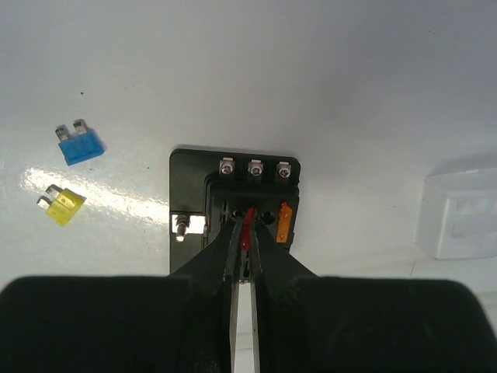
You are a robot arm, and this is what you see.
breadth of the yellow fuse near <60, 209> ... 1.8 cm.
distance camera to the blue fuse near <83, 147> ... 15.3 cm.
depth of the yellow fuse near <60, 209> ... 16.7 cm.
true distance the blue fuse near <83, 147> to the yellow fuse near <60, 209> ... 4.1 cm.
